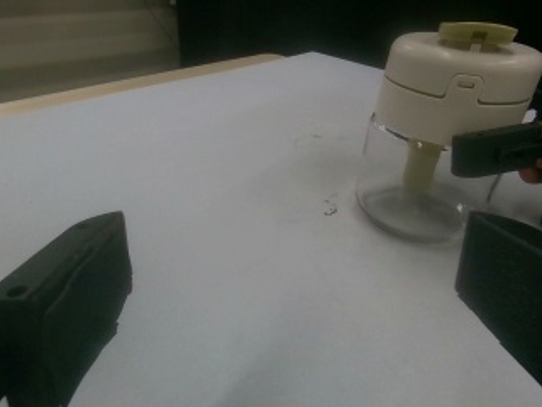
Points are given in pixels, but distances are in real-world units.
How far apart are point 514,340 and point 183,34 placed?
1726 mm

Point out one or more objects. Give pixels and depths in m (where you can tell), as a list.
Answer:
- clear glass bowl (405, 204)
- pale yellow pull handle (476, 33): 0.199 m

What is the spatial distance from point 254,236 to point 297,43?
802 mm

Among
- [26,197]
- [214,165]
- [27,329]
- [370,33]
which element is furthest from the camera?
[370,33]

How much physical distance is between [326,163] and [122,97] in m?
0.245

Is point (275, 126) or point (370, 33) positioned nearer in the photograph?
point (275, 126)

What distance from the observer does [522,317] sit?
70 millimetres

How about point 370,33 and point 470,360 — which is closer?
point 470,360

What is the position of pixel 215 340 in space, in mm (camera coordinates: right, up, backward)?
(-26, -64, -171)

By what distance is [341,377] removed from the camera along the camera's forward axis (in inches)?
6.41

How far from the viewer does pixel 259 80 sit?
0.508m

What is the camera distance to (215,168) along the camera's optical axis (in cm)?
30.1

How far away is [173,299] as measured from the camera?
0.615 ft

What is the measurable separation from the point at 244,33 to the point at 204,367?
1134 millimetres

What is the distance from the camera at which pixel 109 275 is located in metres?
0.079

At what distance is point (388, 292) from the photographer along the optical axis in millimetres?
209

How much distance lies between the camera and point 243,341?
6.76 inches

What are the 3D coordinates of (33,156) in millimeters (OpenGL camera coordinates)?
(-191, 37, -286)
